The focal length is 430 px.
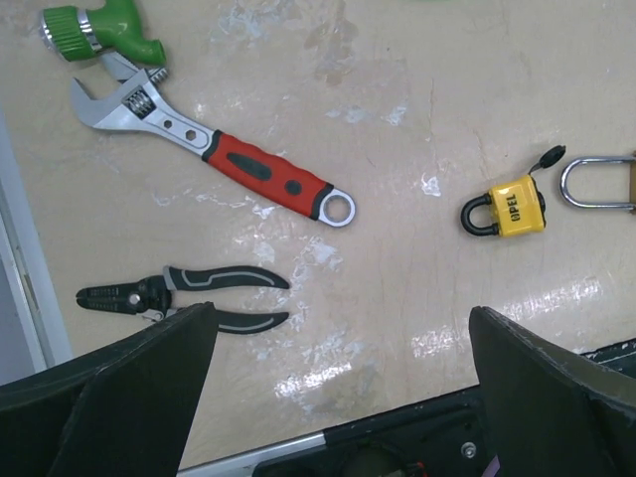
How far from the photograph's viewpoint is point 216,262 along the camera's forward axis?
378 millimetres

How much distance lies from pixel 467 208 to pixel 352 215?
9.8cm

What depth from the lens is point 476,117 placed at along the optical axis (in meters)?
0.36

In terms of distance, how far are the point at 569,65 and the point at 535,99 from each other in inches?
1.76

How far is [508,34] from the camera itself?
358mm

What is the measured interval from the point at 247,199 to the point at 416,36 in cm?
20.4

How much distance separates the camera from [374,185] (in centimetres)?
36.8

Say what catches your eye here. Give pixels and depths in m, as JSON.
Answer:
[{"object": "green nozzle", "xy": [106, 30], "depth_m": 0.356}, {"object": "yellow padlock", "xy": [513, 206], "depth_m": 0.334}, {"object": "red-handled wrench", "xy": [255, 172], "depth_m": 0.359}]

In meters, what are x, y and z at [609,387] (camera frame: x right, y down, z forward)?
(0.054, 0.028, 0.073)

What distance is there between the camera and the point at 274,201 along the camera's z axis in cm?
36.3

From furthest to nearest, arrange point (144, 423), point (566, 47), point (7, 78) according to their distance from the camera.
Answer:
point (7, 78), point (566, 47), point (144, 423)

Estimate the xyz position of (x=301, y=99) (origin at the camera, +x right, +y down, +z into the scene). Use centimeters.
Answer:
(-1.3, -11.9, 37.1)

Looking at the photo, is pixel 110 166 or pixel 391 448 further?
pixel 110 166

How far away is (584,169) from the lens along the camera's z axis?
1.166 feet

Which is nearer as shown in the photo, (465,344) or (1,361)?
(465,344)

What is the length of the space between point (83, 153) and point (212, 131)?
11.4 centimetres

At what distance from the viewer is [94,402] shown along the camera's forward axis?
0.08m

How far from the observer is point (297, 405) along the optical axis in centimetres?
37.5
